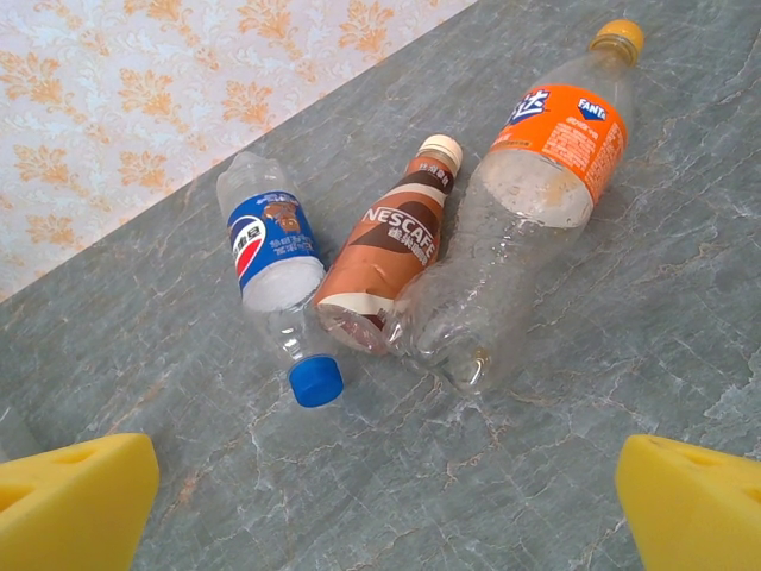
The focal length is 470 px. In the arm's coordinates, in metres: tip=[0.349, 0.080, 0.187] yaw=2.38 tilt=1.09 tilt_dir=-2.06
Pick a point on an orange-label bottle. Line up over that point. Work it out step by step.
Orange-label bottle: at (566, 124)
Where the gripper would land: (547, 526)
Offset right in the picture: about 0.056 m
Offset up in the picture: about 0.183 m
Picture right, in the arm's axes = (cos(yaw), sin(yaw)) = (cos(2.38), sin(2.38)) = (-0.724, 0.690)
Picture up, in the arm's axes = (-sin(yaw), cos(yaw)) = (-0.690, -0.724)
Move = offset right * picture right + offset up * picture up = 0.056 * (-0.724, 0.690) + 0.183 * (-0.690, -0.724) = (-0.167, -0.094) m
New position = tip + move = (0.349, 0.080) + (-0.167, -0.094) = (0.182, -0.014) m
Length of the move = sqrt((-0.167)^2 + (-0.094)^2) = 0.192 m
Lined up already (within 0.02 m)? 0.192 >= 0.02, so no
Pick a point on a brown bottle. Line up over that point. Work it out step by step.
Brown bottle: at (392, 244)
Where the gripper would land: (547, 526)
Offset right in the picture: about -0.052 m
Offset up in the picture: about 0.146 m
Picture right, in the arm's axes = (cos(yaw), sin(yaw)) = (cos(2.38), sin(2.38)) = (-0.724, 0.690)
Picture up, in the arm's axes = (-sin(yaw), cos(yaw)) = (-0.690, -0.724)
Move = offset right * picture right + offset up * picture up = -0.052 * (-0.724, 0.690) + 0.146 * (-0.690, -0.724) = (-0.063, -0.142) m
New position = tip + move = (0.349, 0.080) + (-0.063, -0.142) = (0.286, -0.062) m
Length of the move = sqrt((-0.063)^2 + (-0.142)^2) = 0.155 m
Lined up already (within 0.02 m)? 0.155 >= 0.02, so no
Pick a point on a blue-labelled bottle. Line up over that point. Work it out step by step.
Blue-labelled bottle: at (278, 267)
Where the gripper would land: (547, 526)
Offset right in the picture: about -0.138 m
Offset up in the picture: about 0.157 m
Picture right, in the arm's axes = (cos(yaw), sin(yaw)) = (cos(2.38), sin(2.38)) = (-0.724, 0.690)
Picture up, in the arm's axes = (-sin(yaw), cos(yaw)) = (-0.690, -0.724)
Move = offset right * picture right + offset up * picture up = -0.138 * (-0.724, 0.690) + 0.157 * (-0.690, -0.724) = (-0.008, -0.209) m
New position = tip + move = (0.349, 0.080) + (-0.008, -0.209) = (0.341, -0.129) m
Length of the move = sqrt((-0.008)^2 + (-0.209)^2) = 0.209 m
Lined up already (within 0.02 m)? 0.209 >= 0.02, so no
